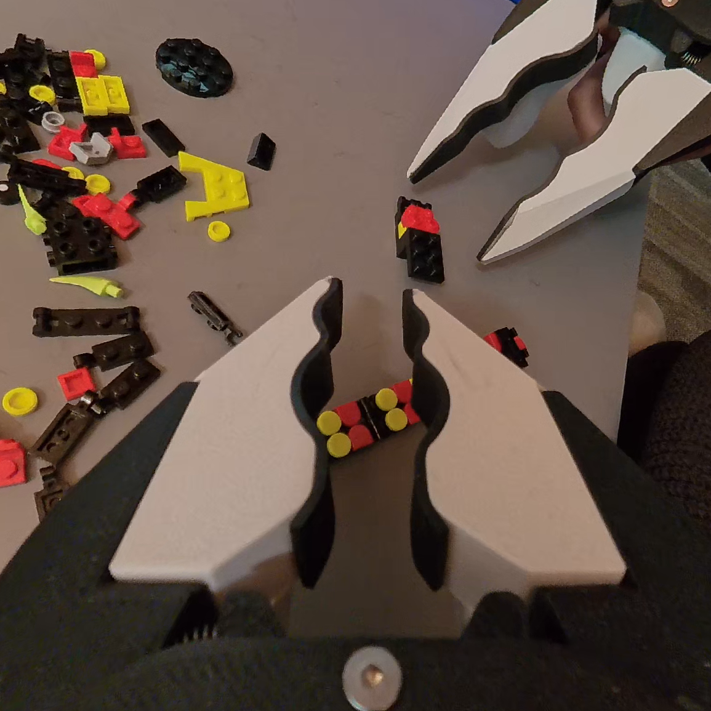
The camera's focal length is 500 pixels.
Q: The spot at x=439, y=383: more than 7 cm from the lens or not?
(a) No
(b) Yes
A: b
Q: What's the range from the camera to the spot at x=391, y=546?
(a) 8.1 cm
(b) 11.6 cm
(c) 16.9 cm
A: c
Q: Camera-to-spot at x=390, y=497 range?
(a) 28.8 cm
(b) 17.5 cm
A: b
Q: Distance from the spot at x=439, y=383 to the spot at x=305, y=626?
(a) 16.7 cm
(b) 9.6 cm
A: b
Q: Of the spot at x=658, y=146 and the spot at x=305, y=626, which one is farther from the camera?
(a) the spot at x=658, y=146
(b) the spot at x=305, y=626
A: a
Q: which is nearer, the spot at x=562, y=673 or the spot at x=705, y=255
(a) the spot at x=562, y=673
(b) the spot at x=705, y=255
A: a
